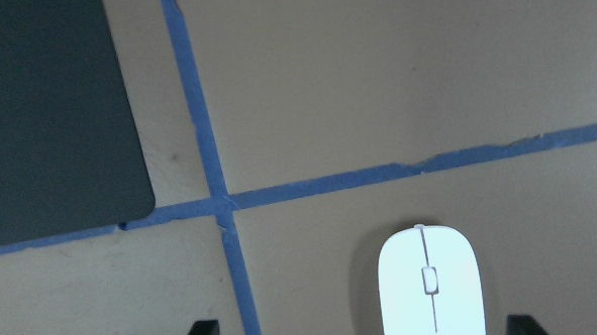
Give me the side offset to the mouse, measured from the fingertips.
About 48 mm to the right, I think.
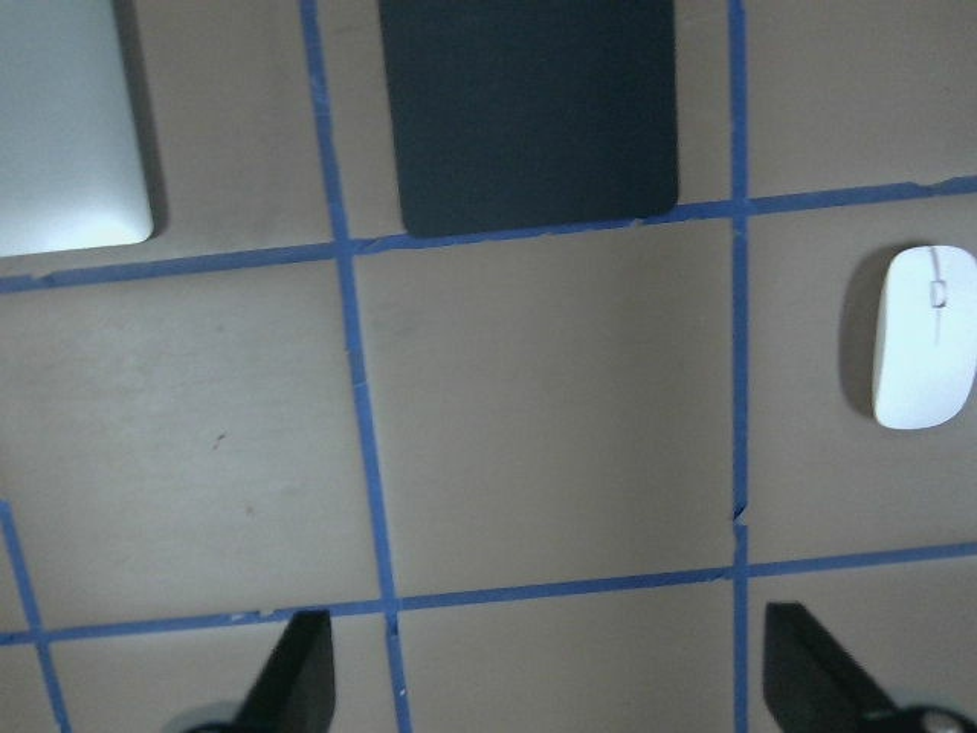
Give me the side offset to the mouse, measured from the fingertips.
About 245 mm to the right, I think.
